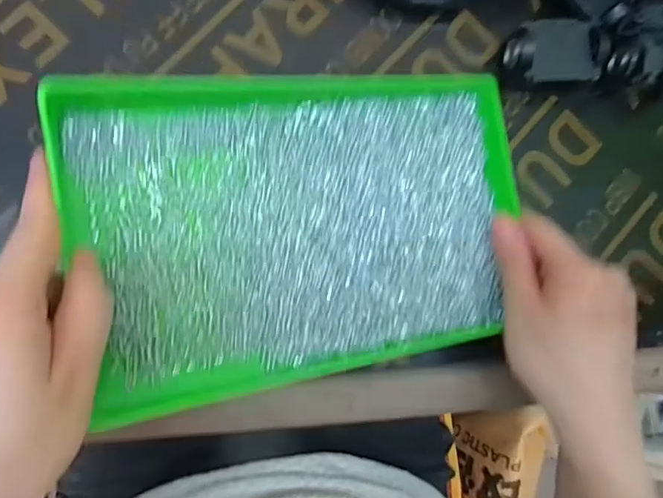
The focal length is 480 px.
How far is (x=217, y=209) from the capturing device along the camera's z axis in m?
0.245

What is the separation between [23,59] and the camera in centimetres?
27.9

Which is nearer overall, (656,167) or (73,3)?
(73,3)

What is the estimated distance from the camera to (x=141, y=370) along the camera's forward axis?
0.225 metres

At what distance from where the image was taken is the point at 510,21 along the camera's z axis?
340mm

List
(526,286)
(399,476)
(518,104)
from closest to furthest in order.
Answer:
(526,286)
(518,104)
(399,476)

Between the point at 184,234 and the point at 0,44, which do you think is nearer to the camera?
the point at 184,234

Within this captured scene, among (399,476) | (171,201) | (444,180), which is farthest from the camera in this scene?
(399,476)

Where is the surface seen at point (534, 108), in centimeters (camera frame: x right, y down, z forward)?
(13.9, -9.7, 33.6)

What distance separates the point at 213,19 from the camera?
0.997ft

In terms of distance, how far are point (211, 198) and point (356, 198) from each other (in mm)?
81

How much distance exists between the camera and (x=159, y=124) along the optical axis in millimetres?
238

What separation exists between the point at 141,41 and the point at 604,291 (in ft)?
0.993

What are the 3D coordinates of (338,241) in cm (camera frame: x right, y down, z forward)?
(0.4, -0.4, 26.4)

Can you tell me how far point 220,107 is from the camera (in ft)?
0.820

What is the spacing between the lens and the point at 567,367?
0.246 meters

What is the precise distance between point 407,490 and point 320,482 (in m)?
0.076

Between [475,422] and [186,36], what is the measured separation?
1.898 ft

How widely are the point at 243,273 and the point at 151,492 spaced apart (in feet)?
0.815

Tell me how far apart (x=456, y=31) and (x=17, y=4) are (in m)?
0.282

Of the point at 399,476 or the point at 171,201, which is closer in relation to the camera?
the point at 171,201

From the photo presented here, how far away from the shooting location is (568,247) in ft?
0.858

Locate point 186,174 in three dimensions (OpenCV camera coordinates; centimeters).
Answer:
(-7.5, -3.8, 24.2)
